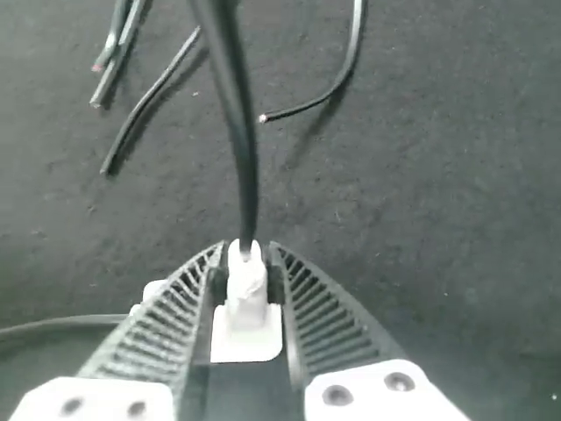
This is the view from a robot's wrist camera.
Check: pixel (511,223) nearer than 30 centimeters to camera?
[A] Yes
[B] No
[A] Yes
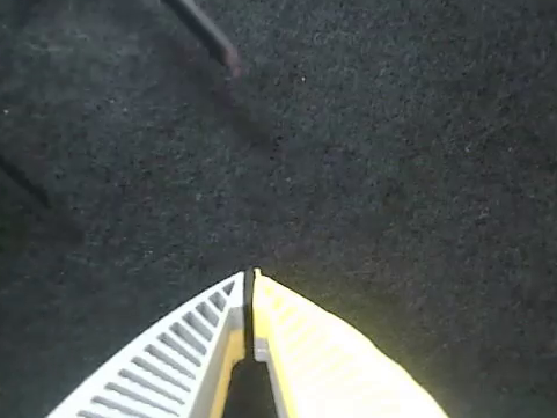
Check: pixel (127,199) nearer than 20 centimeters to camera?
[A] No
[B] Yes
[B] Yes
